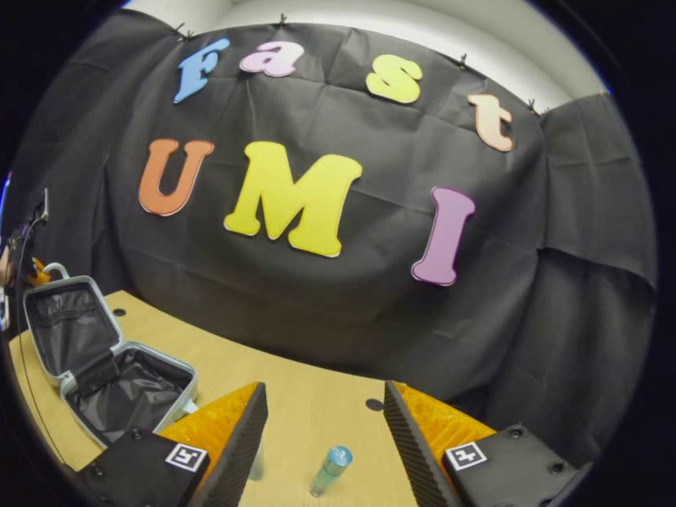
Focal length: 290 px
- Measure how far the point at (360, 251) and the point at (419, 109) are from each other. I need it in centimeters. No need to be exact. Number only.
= 54
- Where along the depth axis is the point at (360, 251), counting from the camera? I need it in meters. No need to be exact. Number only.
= 0.79
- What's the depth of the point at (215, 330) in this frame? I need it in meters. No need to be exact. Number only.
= 0.85
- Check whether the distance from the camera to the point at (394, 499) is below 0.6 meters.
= yes
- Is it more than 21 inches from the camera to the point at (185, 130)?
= yes
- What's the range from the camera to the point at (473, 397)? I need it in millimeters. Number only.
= 822
